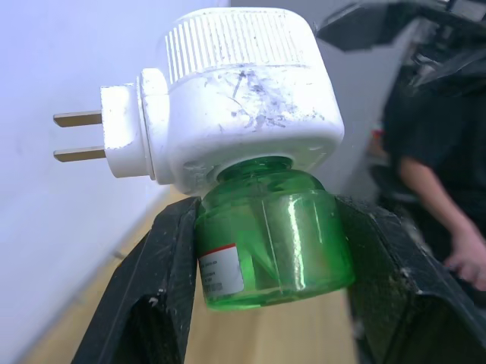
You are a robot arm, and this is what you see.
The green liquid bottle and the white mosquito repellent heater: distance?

I'd say 3.9 cm.

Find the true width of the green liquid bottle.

Just about 4.0 cm.

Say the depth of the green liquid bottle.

I'd estimate 7.4 cm.

